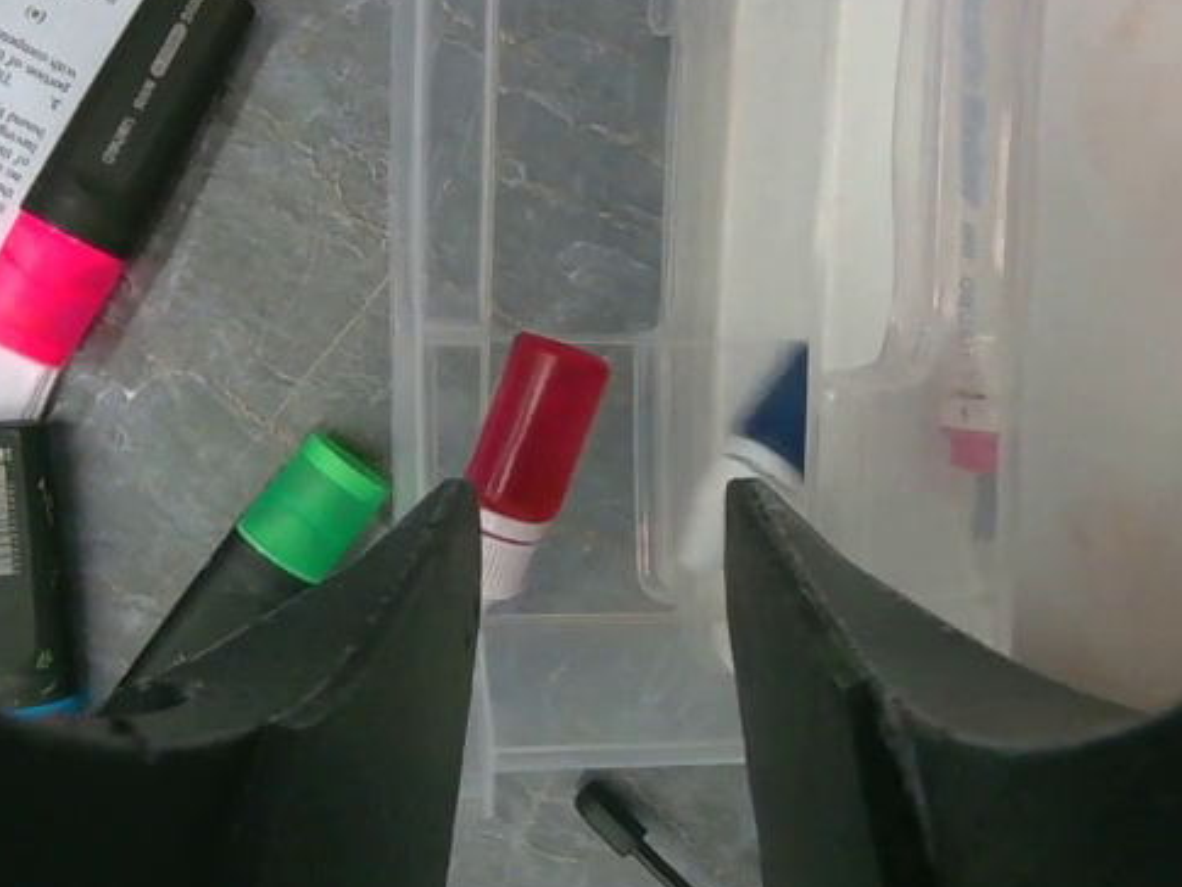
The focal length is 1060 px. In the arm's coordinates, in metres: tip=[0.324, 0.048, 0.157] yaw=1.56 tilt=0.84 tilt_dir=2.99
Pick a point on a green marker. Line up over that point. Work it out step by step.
Green marker: pixel (305, 520)
Where the gripper would land: (563, 452)
Error right in the image ≈ -0.059 m
Error up in the image ≈ -0.028 m
Image right, in the arm's axes = (cos(yaw), sin(yaw)) = (cos(1.56), sin(1.56)) = (0.011, 1.000)
Image up, in the arm's axes = (-sin(yaw), cos(yaw)) = (-1.000, 0.011)
Move = error right · image right + error up · image up = -0.059 · (0.011, 1.000) + (-0.028) · (-1.000, 0.011) = (0.027, -0.059) m
Target = tip + move = (0.324, 0.048) + (0.027, -0.059) = (0.351, -0.011) m
Distance to move = √(0.027² + (-0.059)²) = 0.065 m
Lined up before the move (within 0.02 m)? 0.065 ≥ 0.02, so no
